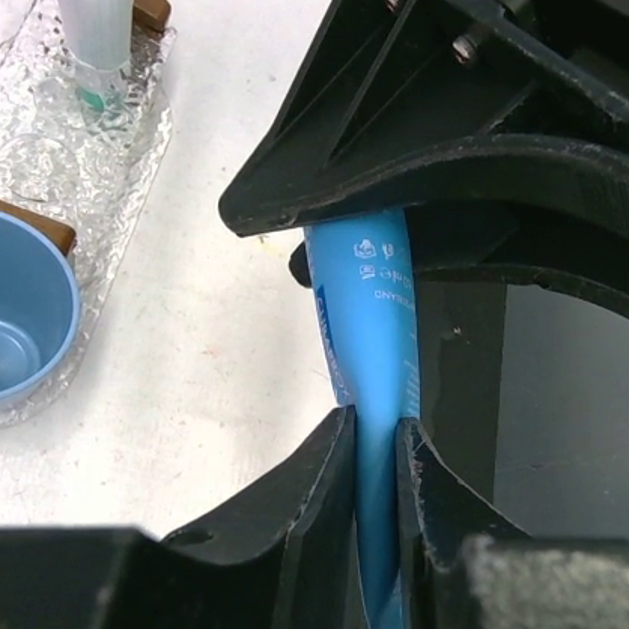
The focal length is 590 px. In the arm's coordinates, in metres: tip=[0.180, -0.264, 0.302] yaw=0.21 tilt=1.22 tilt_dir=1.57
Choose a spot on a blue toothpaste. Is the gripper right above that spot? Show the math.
Blue toothpaste: at (360, 261)
Spot straight below the gripper: (174, 487)
Gap right in the picture ≈ -0.010 m (measured parallel to the ground, though from here the point appears right of the landing spot)
Gap up in the picture ≈ 0.040 m
Picture right, in the arm's axes = (cos(yaw), sin(yaw)) = (cos(0.21), sin(0.21)) = (0.978, 0.208)
Picture up, in the arm's axes = (-sin(yaw), cos(yaw)) = (-0.208, 0.978)
Move = gap right × picture right + gap up × picture up = -0.010 × (0.978, 0.208) + 0.040 × (-0.208, 0.978) = (-0.018, 0.037) m
Target = tip + move = (0.180, -0.264) + (-0.018, 0.037) = (0.162, -0.227) m
Distance to move = √((-0.018)² + 0.037²) = 0.041 m
Lined up (within 0.02 m)? 0.041 ≥ 0.02, so no
